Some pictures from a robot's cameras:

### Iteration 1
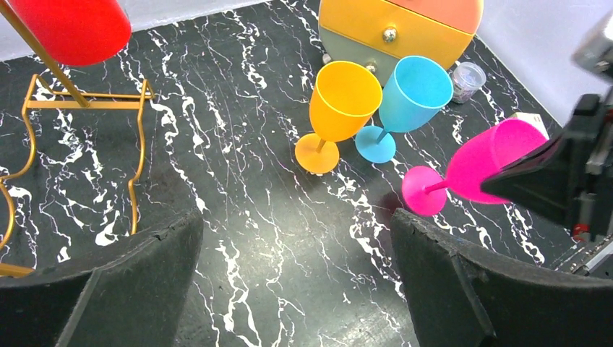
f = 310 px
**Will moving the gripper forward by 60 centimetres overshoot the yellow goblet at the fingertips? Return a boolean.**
True

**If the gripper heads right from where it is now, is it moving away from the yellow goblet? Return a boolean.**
False

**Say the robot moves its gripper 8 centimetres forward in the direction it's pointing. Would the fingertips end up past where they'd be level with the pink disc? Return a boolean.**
False

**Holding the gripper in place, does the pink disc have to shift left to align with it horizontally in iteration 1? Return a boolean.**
True

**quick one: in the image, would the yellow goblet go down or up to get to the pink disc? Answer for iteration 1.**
Down


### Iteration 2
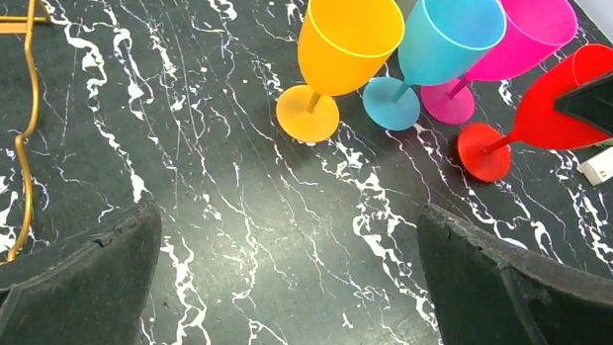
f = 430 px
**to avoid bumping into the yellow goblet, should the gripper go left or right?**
Left

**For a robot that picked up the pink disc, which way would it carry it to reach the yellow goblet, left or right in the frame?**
Left

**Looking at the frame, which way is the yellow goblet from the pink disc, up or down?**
Up

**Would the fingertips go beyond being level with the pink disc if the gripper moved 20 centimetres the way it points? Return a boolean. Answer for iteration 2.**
False

